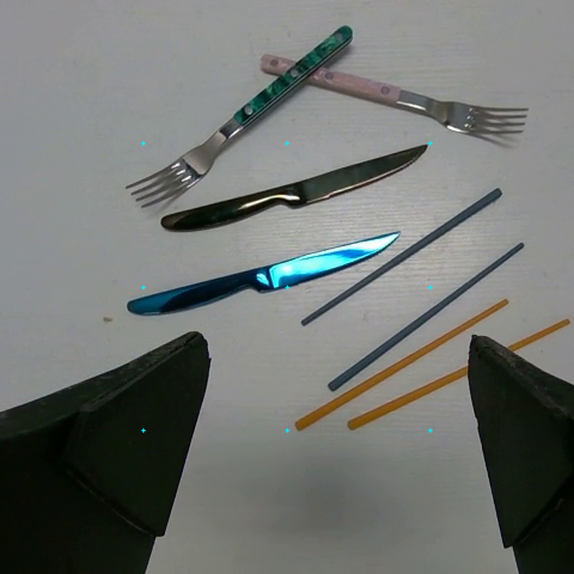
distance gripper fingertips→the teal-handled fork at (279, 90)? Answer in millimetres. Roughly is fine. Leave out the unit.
282
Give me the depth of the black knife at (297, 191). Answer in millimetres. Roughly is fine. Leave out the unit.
370
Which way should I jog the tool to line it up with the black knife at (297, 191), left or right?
left
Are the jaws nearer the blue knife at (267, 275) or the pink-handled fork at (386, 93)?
blue knife
